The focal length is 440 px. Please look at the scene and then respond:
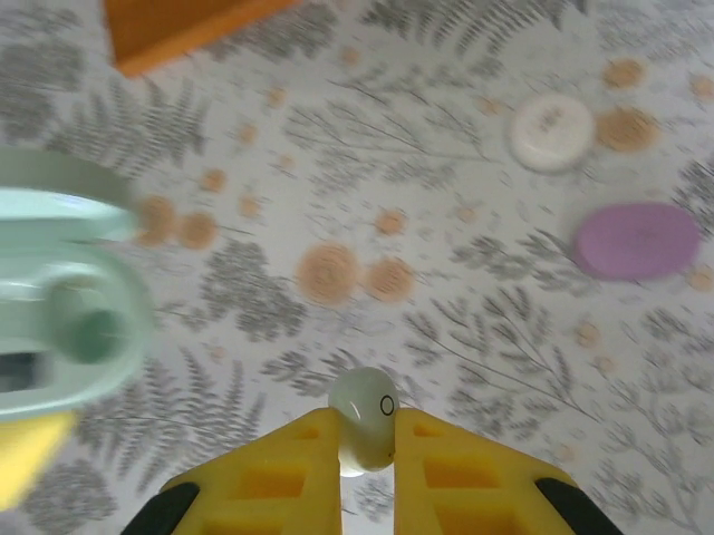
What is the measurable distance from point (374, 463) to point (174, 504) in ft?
0.14

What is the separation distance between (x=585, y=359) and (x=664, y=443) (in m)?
0.06

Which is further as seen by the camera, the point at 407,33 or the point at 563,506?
the point at 407,33

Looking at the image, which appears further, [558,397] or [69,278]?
[558,397]

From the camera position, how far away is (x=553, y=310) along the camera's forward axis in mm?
255

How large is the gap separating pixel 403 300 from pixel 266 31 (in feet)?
0.79

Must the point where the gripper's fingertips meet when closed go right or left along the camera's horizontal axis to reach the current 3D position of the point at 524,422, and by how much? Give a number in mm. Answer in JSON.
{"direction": "right", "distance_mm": 93}

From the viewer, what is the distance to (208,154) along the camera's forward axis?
1.086 ft

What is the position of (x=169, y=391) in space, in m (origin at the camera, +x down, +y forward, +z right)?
(0.086, 0.298, -0.132)

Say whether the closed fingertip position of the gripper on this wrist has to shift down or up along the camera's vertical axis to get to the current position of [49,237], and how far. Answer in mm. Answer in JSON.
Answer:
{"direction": "up", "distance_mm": 43}

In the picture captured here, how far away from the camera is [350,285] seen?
0.936ft

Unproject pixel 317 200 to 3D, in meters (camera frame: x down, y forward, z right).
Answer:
(-0.047, 0.303, -0.030)

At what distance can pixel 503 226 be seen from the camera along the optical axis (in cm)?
27.2

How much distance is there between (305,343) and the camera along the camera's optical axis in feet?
0.93

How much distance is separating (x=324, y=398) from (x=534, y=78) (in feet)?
0.82

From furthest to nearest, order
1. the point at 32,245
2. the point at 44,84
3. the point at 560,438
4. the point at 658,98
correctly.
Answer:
1. the point at 44,84
2. the point at 658,98
3. the point at 560,438
4. the point at 32,245

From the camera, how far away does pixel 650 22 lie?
0.28 meters

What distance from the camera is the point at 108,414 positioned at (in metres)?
0.30

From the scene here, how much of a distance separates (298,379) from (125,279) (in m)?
0.19

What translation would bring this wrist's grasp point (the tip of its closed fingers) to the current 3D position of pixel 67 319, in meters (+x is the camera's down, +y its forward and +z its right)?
(-0.023, 0.008, -0.070)

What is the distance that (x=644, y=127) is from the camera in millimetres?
265

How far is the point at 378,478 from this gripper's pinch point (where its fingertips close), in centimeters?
18.8

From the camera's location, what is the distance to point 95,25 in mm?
386

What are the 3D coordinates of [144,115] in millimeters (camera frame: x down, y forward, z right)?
(-124, 352, -176)

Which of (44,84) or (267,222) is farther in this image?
(44,84)

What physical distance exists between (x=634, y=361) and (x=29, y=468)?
271 millimetres

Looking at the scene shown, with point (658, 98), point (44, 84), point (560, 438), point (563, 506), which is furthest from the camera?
point (44, 84)
